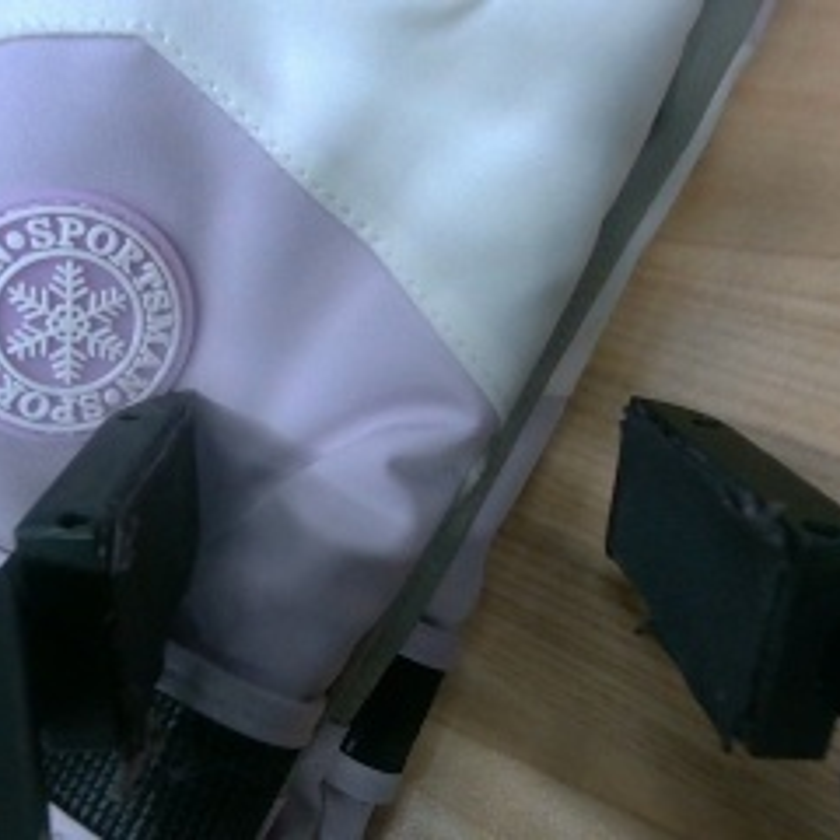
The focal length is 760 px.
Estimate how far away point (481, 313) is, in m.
0.10
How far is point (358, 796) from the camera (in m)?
0.11
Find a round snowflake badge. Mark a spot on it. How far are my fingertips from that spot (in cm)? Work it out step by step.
Where the fingertips would meet: pixel (391, 463), depth ≈ 11.2 cm
Round snowflake badge: pixel (61, 288), depth ≈ 9.0 cm
Forward = object depth - fingertip depth = 9.0 - 11.2 = -2.2 cm
Right of the fingertips ≈ -4.1 cm
Down from the fingertips ≈ -2.2 cm
Straight-line distance = √(forward² + right² + down²) = √((-2.2)² + (-4.1)² + (-2.2)²) = 5.1 cm
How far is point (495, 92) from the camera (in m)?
0.09
